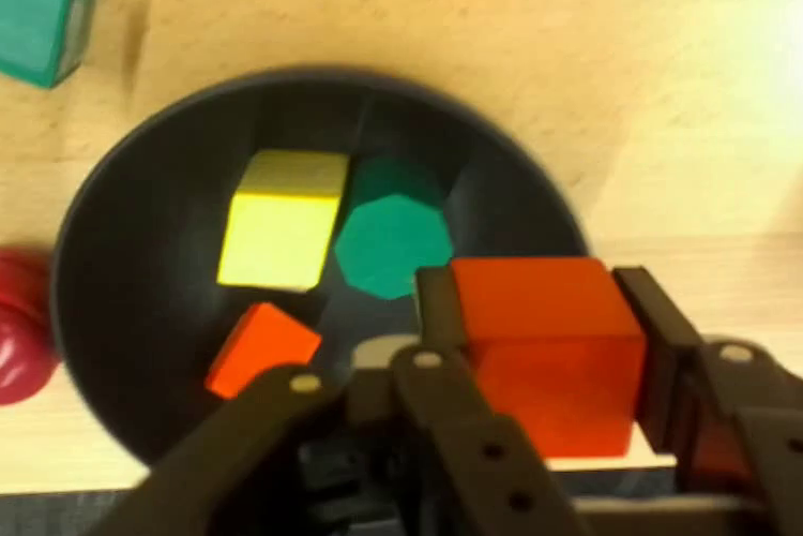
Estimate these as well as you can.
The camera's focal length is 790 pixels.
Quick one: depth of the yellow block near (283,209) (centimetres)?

I'd estimate 25.0 centimetres.

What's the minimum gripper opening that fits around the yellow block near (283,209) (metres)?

Around 0.033 metres across.

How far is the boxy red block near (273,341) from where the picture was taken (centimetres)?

29.4 centimetres from the camera.

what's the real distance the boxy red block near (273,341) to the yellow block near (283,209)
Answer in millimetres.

That's roughly 64 millimetres.

